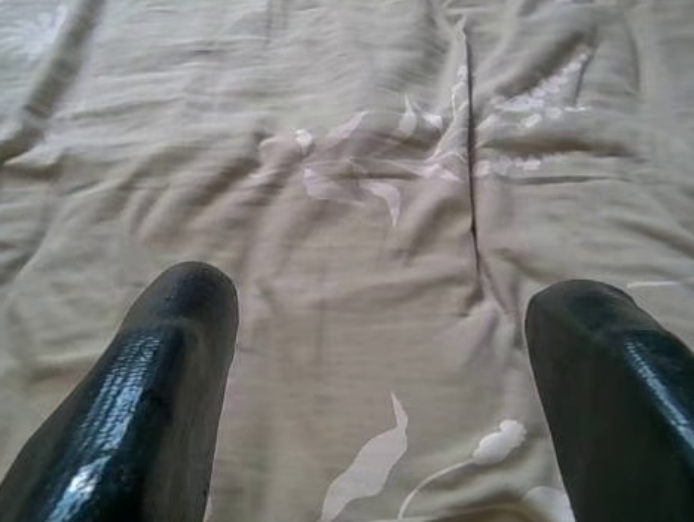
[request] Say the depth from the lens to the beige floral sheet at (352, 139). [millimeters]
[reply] 403 millimeters.
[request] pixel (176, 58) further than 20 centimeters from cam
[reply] Yes.
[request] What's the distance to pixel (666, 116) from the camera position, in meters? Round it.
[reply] 0.42 meters.
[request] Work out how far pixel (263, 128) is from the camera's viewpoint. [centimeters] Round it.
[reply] 41 centimeters.
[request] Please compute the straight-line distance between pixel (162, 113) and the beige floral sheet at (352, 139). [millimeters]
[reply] 136 millimeters.
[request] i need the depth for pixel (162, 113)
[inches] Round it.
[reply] 17 inches.
